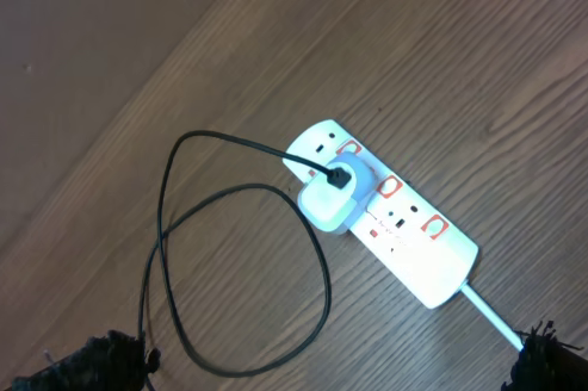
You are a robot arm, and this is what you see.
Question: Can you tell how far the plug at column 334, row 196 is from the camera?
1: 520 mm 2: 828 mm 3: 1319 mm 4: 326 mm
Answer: 4

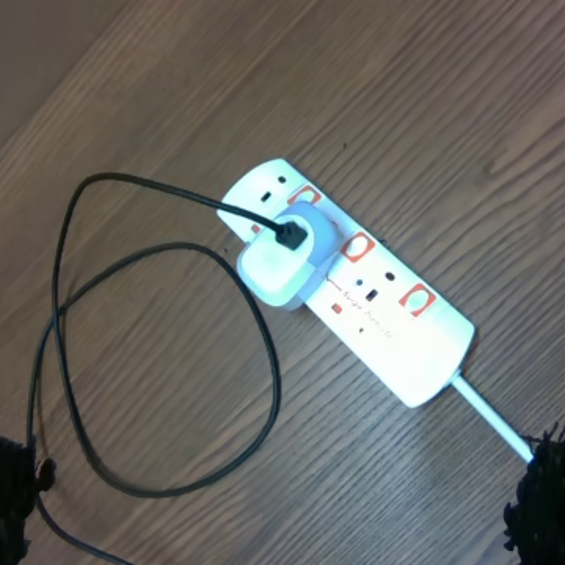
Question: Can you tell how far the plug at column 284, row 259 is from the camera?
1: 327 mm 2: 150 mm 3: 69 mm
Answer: 1

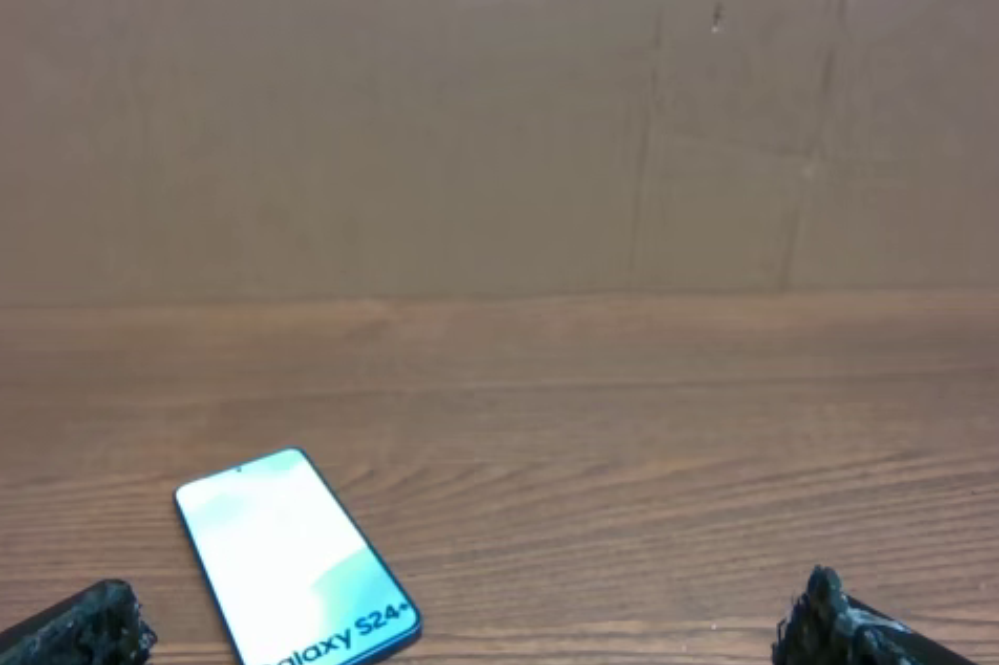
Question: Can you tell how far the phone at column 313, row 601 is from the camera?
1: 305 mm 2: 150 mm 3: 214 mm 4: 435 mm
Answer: 1

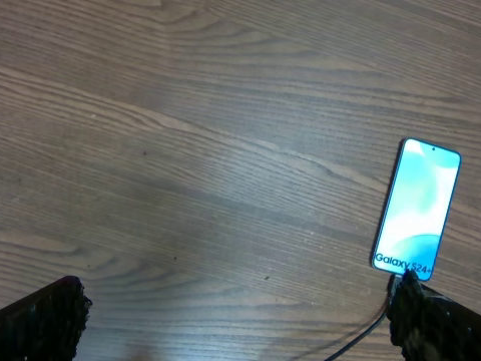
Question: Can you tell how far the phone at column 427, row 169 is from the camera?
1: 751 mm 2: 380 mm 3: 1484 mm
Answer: 2

